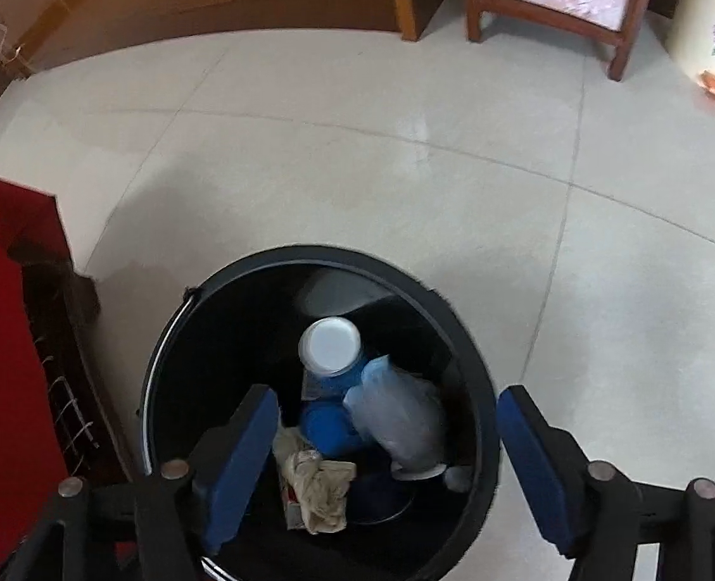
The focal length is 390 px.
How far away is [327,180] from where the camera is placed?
568 millimetres

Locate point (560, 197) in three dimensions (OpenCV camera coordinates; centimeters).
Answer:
(28.0, -12.9, 47.7)

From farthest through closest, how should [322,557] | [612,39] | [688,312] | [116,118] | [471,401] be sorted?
1. [116,118]
2. [612,39]
3. [688,312]
4. [322,557]
5. [471,401]

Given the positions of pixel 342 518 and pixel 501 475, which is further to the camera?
pixel 501 475

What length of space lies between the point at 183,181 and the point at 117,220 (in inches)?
6.84

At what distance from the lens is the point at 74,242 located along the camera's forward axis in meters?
0.687

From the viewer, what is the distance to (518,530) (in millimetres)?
362

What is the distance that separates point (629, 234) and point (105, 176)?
1013mm

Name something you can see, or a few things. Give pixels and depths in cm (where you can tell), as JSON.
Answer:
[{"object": "crumpled beige cloth", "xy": [318, 487], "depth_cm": 25.8}, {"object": "black round trash bin", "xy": [477, 379], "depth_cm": 20.6}, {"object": "clear plastic bag", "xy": [400, 423]}]

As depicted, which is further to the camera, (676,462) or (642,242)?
(642,242)

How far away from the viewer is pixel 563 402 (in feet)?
1.307

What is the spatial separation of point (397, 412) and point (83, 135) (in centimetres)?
111.7

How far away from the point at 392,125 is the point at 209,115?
0.388m

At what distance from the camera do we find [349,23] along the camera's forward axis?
668 millimetres

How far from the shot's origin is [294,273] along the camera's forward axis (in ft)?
0.883

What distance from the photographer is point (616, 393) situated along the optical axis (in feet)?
1.259

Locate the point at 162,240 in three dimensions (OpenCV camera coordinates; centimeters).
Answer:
(-33.9, -8.5, 61.1)

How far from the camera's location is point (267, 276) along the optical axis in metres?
0.268
